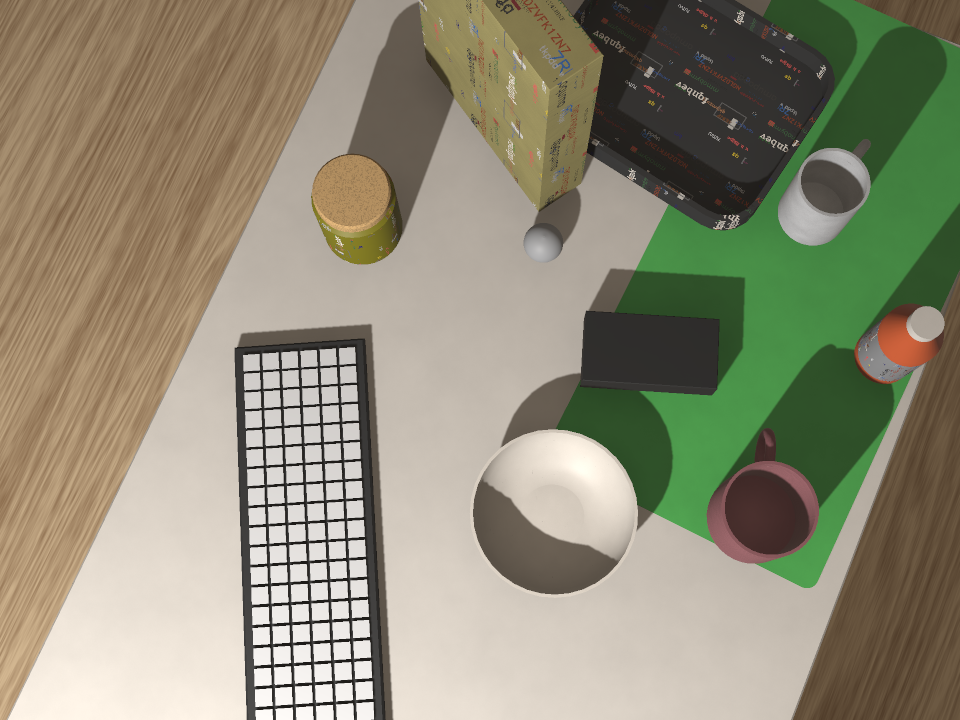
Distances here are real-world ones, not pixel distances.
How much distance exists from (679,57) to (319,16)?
1.015 metres

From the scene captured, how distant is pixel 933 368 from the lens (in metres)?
2.151

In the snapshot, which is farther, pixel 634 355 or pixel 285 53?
pixel 285 53

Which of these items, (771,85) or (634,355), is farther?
(771,85)

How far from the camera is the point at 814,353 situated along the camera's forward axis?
136.6cm

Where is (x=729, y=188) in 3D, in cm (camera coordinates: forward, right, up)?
(139.9, 25.5, 17.5)

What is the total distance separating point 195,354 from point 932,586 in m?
1.253

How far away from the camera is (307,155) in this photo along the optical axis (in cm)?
141.7

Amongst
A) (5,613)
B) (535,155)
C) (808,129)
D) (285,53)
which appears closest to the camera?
(535,155)

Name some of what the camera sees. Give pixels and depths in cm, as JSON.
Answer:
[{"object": "mug", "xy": [763, 508], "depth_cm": 133.2}, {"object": "bowl", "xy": [553, 513], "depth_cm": 133.4}]

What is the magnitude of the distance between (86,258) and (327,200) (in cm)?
105.0

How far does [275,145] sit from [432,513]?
1071 mm

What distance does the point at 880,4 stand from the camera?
2276mm

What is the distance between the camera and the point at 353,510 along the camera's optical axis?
132.5 cm

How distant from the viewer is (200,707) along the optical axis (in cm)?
130.7

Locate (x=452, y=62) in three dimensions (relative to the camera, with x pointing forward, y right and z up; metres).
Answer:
(1.333, -0.027, 0.289)

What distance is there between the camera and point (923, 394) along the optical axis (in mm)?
2143

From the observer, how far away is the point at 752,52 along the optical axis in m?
1.428
